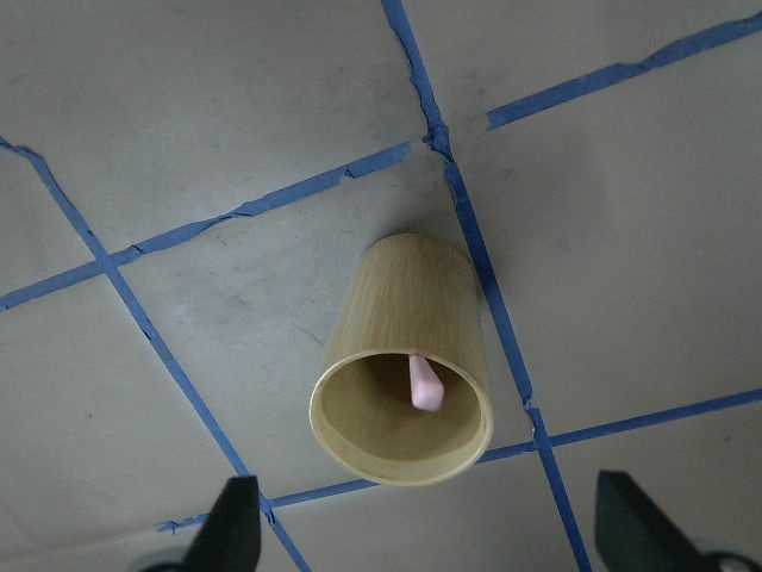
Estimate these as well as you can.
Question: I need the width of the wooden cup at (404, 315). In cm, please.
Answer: Approx. 7.7 cm

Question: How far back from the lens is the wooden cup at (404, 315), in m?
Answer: Approx. 0.255 m

